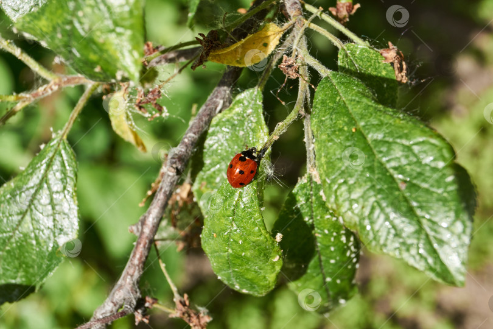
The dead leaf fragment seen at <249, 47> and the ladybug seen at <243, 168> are 2 cm apart.
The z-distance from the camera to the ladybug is 10 cm.
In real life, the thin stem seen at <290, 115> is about 2 cm long.
